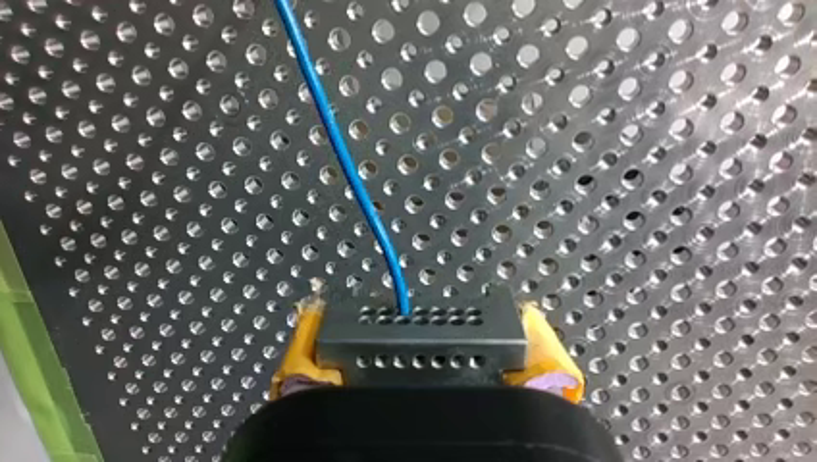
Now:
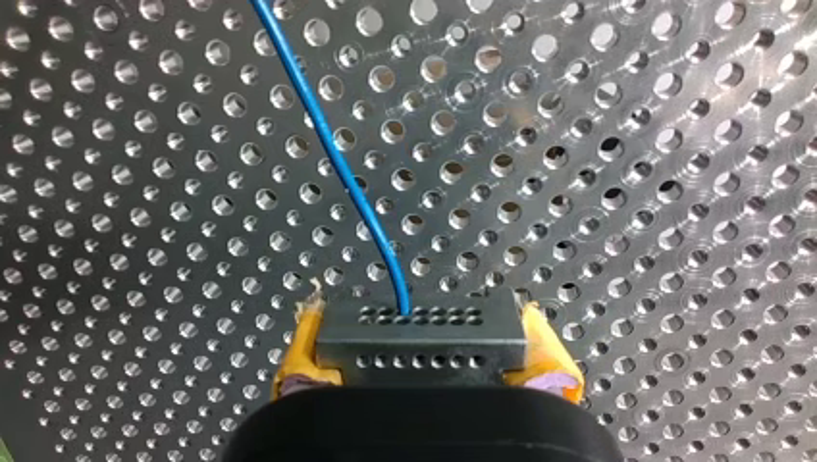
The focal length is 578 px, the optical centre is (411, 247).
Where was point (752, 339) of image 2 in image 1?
[750, 343]
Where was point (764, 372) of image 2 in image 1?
[760, 372]
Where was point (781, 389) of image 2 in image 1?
[774, 388]
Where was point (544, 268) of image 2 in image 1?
[572, 278]
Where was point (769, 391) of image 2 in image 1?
[764, 389]
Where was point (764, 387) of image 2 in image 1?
[759, 386]
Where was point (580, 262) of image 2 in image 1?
[604, 274]
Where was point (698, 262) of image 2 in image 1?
[704, 277]
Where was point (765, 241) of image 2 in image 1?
[761, 260]
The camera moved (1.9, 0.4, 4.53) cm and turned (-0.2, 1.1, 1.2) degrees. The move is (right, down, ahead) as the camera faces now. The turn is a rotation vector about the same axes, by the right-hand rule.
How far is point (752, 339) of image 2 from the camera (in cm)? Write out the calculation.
Match in image 1: (750, 343)
Lens distortion: small
With the camera's turn undone = (750, 343) rotated by (0.2, -1.1, -1.2) degrees = (737, 333)
Parallax in x = 737 - 752 = -15 px
Pixels from centre = 737 - 411 = 326 px
Depth = (focal length * move right - pixels from centre * move ahead) / parallax = (578 * 1.9 - 326 * 4.53) / (-15) = (1098.2 - 1476.78) / (-15) = -378.58 / (-15) = 25.2 cm
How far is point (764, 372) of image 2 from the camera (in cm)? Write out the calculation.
Match in image 1: (760, 372)
Lens distortion: small
With the camera's turn undone = (760, 372) rotated by (0.2, -1.1, -1.2) degrees = (747, 361)
Parallax in x = 747 - 764 = -17 px
Pixels from centre = 747 - 411 = 336 px
Depth = (focal length * move right - pixels from centre * move ahead) / parallax = (578 * 1.9 - 336 * 4.53) / (-17) = (1098.2 - 1522.08) / (-17) = -423.88 / (-17) = 24.9 cm
